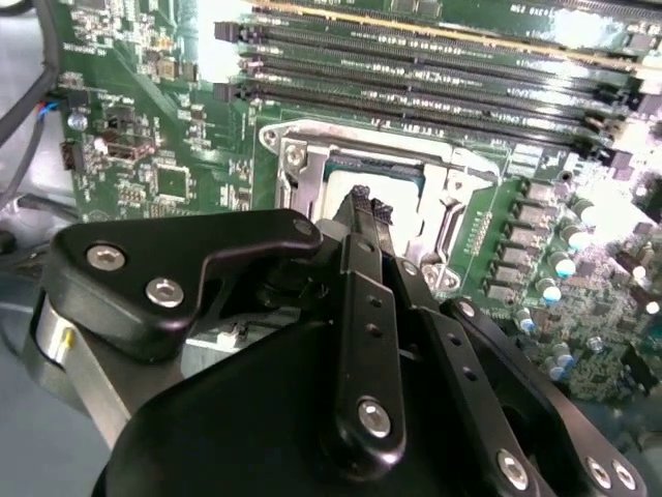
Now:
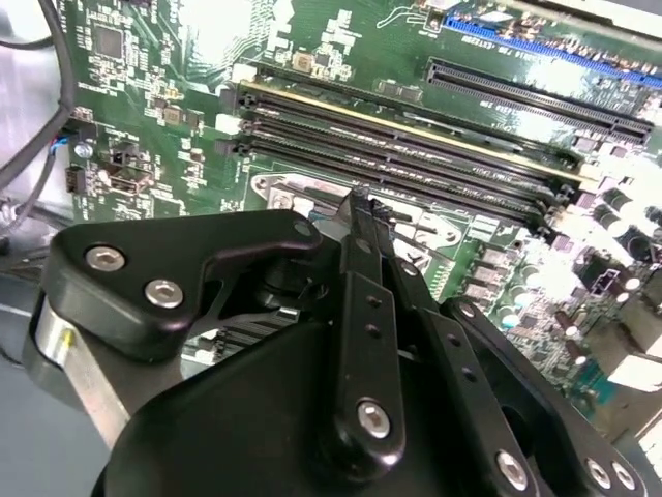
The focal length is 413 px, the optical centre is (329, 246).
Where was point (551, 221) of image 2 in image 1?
[607, 137]
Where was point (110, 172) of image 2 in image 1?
[106, 139]
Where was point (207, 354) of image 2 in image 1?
[227, 339]
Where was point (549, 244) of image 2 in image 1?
[607, 166]
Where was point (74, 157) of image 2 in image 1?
[69, 131]
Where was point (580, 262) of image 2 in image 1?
[641, 192]
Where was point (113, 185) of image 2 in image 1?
[111, 154]
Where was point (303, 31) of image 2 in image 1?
out of view
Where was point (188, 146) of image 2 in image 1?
[188, 103]
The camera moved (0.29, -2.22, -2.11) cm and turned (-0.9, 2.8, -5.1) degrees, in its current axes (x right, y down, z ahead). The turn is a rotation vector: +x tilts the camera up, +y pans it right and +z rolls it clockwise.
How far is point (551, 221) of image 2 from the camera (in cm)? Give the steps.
Match in image 1: (607, 137)
Lens distortion: small
Without the rotation = (607, 137) rotated by (0.9, -2.8, 5.1) degrees = (588, 157)
Shift in y = 157 - 221 = -64 px
Pixels from centre = 157 - 246 = -89 px
Depth = (focal length * move down - pixels from centre * move ahead) / shift = (413 * (-2.22) - (-89) * (-2.11)) / (-64) = (-916.86 - 187.79) / (-64) = -1104.65 / (-64) = 17.3 cm
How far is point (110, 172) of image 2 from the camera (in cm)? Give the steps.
Match in image 1: (106, 139)
Lens distortion: small
Without the rotation = (106, 139) rotated by (0.9, -2.8, 5.1) degrees = (89, 108)
Shift in y = 108 - 172 = -64 px
Pixels from centre = 108 - 246 = -138 px
Depth = (focal length * move down - pixels from centre * move ahead) / shift = (413 * (-2.22) - (-138) * (-2.11)) / (-64) = (-916.86 - 291.18) / (-64) = -1208.04 / (-64) = 18.9 cm
